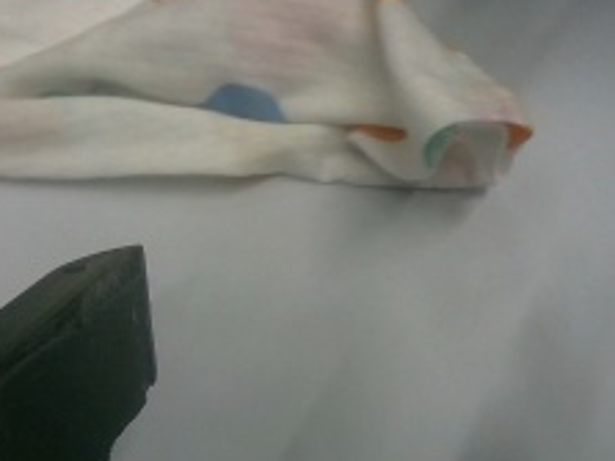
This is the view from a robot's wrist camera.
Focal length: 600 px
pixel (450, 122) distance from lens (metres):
0.142
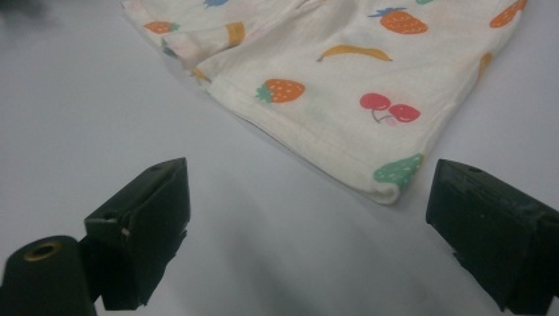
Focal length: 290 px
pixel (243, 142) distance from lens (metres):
0.162
